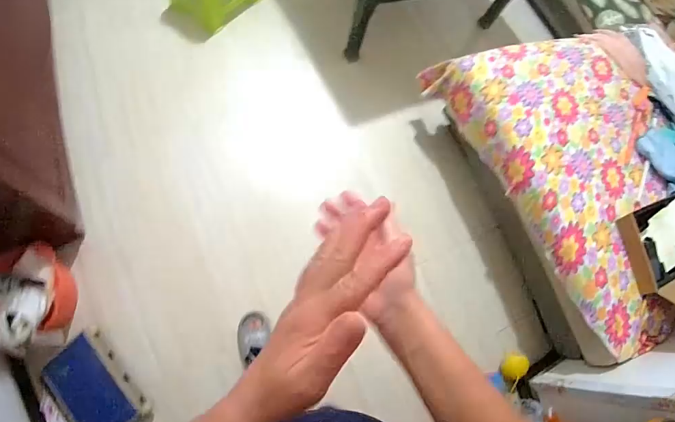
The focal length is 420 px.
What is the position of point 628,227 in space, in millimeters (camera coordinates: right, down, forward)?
(922, 20, 1098)

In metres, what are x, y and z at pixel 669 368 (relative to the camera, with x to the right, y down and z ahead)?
(0.872, 0.373, 0.778)

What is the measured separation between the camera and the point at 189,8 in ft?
4.908

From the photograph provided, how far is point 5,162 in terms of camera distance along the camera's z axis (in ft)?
3.723

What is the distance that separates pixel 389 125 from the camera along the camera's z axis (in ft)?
5.397

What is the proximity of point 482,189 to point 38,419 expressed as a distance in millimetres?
1894

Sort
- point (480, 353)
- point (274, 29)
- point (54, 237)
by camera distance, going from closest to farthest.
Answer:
1. point (54, 237)
2. point (480, 353)
3. point (274, 29)

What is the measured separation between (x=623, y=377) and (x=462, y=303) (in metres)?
0.669

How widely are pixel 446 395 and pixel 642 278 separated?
111.7 cm

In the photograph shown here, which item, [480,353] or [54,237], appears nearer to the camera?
[54,237]

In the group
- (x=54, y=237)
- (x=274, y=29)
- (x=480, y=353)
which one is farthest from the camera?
(x=274, y=29)

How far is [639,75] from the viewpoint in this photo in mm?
1431

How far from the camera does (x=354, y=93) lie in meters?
1.636

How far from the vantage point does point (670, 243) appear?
3.619ft

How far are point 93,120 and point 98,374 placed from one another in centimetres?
94.5

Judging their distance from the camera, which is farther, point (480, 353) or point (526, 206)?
point (480, 353)

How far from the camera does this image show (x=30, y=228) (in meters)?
1.077

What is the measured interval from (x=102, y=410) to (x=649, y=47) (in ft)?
8.761

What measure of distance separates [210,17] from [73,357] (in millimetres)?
1383

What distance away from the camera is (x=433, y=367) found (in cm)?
35.5

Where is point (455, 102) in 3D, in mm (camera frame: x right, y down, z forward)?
(398, -379, 1360)

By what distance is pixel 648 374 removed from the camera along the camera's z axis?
841 mm
